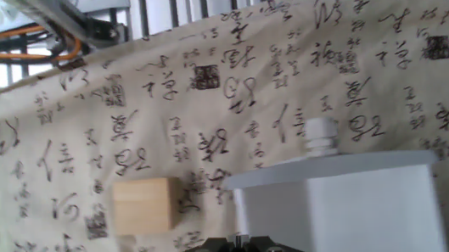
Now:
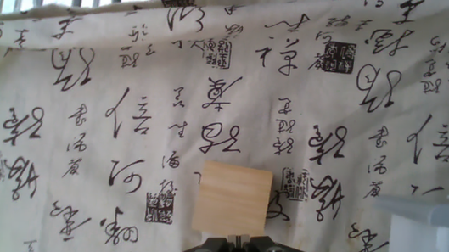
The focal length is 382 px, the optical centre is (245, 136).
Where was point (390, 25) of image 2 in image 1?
[232, 47]
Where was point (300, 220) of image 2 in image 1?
[207, 207]
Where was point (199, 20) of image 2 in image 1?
[83, 78]
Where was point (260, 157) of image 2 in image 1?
[166, 167]
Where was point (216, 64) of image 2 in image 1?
[114, 104]
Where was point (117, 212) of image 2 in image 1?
[66, 238]
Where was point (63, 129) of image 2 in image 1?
[8, 184]
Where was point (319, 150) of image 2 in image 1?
[208, 151]
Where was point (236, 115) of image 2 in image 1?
[139, 140]
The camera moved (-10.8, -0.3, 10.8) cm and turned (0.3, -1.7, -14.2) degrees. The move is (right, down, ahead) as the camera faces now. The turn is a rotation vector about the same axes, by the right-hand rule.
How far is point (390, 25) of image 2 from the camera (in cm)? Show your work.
In image 1: (232, 47)
Lens distortion: small
With the camera's turn undone = (232, 47) rotated by (-0.3, 1.7, 14.2) degrees = (265, 50)
Shift in x = 265 - 390 = -125 px
Pixels from centre = 265 - 245 = 20 px
Depth = (focal length * move right - pixels from centre * move ahead) / shift = (382 * (-10.8) - 20 * 10.8) / (-125) = (-4125.6 - 216) / (-125) = -4341.6 / (-125) = 34.7 cm
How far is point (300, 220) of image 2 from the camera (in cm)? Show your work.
In image 1: (207, 207)
Lens distortion: small
With the camera's turn undone = (207, 207) rotated by (-0.3, 1.7, 14.2) degrees = (202, 199)
Shift in x = 202 - 300 = -98 px
Pixels from centre = 202 - 245 = -43 px
Depth = (focal length * move right - pixels from centre * move ahead) / shift = (382 * (-10.8) - (-43) * 10.8) / (-98) = (-4125.6 - (-464.4)) / (-98) = -3661.2 / (-98) = 37.4 cm
